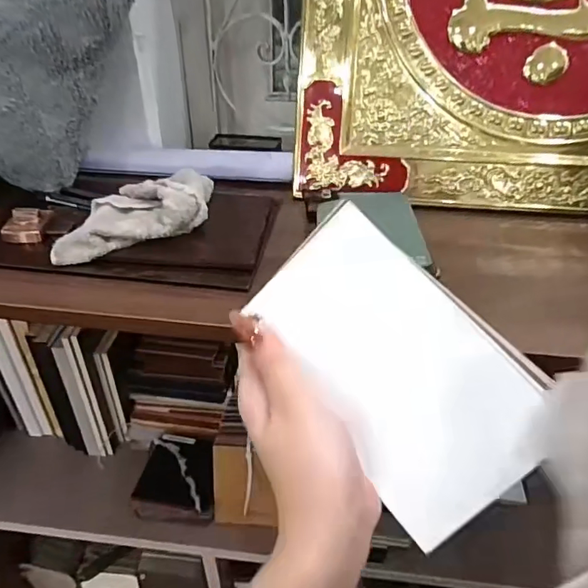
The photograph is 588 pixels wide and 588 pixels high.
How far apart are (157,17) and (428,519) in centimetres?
67.1

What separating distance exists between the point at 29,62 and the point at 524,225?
1.746 ft

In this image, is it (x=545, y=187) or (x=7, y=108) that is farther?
(x=545, y=187)

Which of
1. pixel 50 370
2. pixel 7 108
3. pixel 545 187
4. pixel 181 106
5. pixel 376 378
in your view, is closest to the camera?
pixel 376 378

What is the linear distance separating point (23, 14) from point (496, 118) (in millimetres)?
485

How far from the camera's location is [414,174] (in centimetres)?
55.7

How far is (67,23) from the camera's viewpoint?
458mm

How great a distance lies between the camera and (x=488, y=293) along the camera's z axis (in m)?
0.43

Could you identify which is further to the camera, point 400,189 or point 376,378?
point 400,189

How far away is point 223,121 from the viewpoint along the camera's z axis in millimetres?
811

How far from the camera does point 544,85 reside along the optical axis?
1.780 ft

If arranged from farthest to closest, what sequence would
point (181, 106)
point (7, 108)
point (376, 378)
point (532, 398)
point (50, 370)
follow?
point (181, 106)
point (50, 370)
point (7, 108)
point (376, 378)
point (532, 398)

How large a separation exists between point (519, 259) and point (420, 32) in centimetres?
26.6

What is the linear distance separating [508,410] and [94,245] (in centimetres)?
37.3

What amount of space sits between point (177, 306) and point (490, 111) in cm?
40.2

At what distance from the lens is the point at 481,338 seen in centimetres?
23.8

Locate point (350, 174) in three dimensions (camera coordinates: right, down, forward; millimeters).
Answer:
(66, -139, 565)

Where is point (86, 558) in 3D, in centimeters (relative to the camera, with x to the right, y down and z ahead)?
(-35.0, 44.7, 81.8)

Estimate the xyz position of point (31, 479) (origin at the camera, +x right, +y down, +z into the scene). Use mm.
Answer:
(-425, 300, 785)

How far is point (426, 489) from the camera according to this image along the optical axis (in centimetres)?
23.7

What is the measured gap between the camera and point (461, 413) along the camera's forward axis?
0.787ft

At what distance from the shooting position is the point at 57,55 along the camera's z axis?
0.47 metres

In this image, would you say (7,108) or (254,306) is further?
(7,108)
